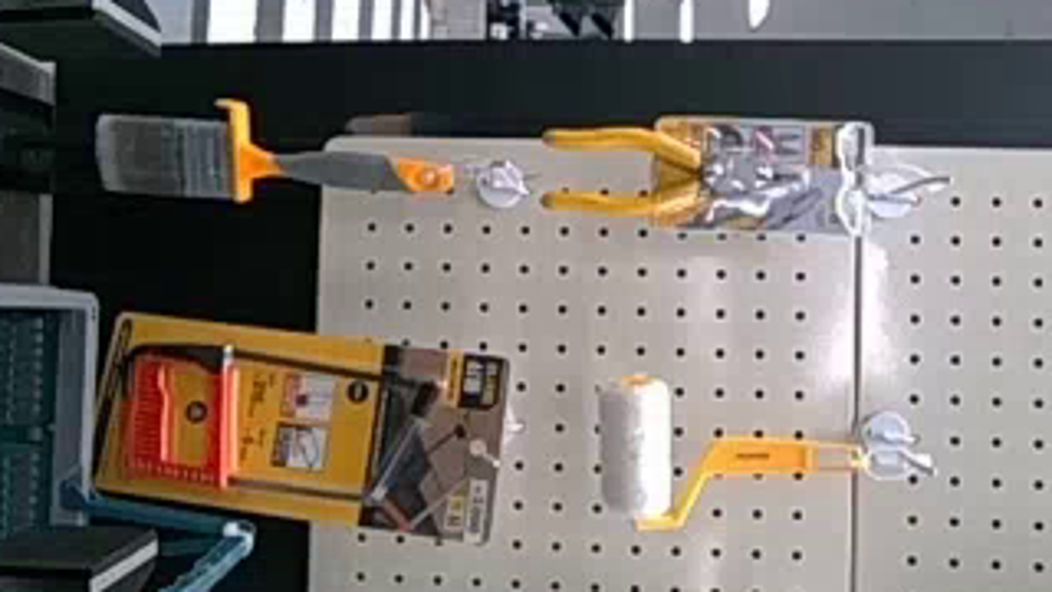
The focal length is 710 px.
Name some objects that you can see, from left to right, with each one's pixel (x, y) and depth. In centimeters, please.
- yellow hacksaw package: [241, 419], 47.0 cm
- metal pegboard hook: [501, 185], 51.5 cm
- white paint roller: [636, 409], 41.3 cm
- yellow handled pliers: [665, 149], 43.5 cm

